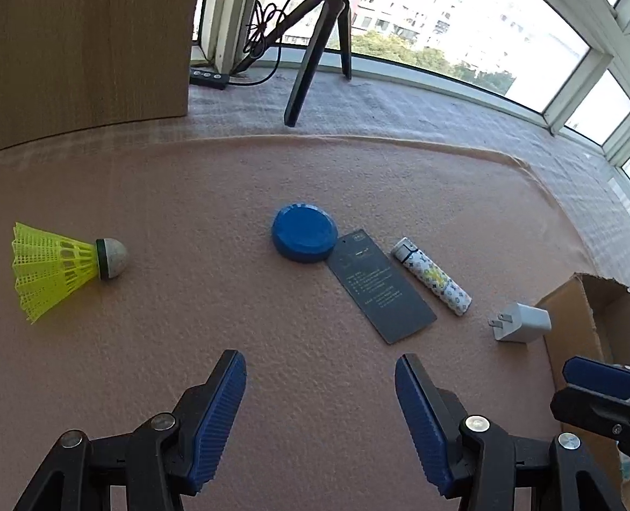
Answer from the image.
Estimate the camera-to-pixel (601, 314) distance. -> Close to 12.5 in.
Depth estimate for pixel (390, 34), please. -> That's 18.6 in.
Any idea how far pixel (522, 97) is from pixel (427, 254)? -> Approximately 28.9 in.
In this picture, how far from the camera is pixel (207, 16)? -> About 13.2 in.
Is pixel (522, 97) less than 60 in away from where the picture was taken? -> yes
